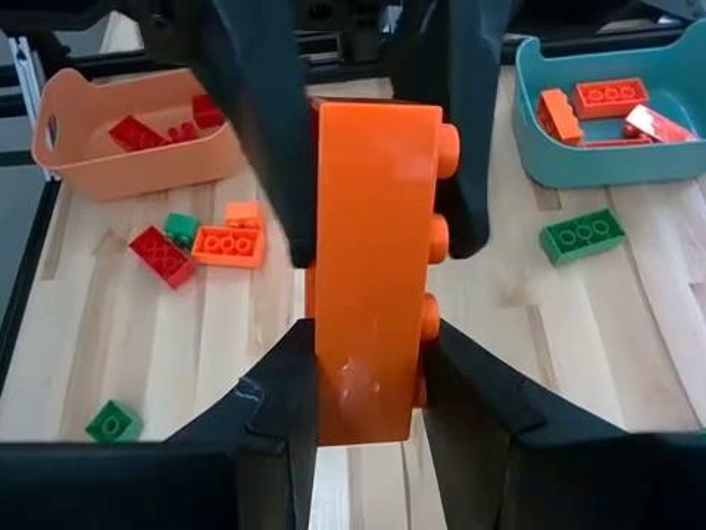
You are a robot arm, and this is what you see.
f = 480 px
Suppose the long green studded plastic brick located at <180, 227> gets packed so it sits right over the orange block located at <605, 97>. In the photo, does the long green studded plastic brick located at <180, 227> move left or right?
right
Pushing the green block located at <589, 234> from its right side in the image, would it travel toward the middle or the edge of the photo?
the middle
Suppose the picture is drawn on a screen starting at its bottom row. Which shows up first, the long green studded plastic brick located at <180, 227> or the orange block located at <605, 97>?
the long green studded plastic brick
After swapping the orange block located at <605, 97> with the long green studded plastic brick located at <180, 227>, is the long green studded plastic brick located at <180, 227> on the right or left side of the orange block located at <605, 97>, as seen by the camera?
right
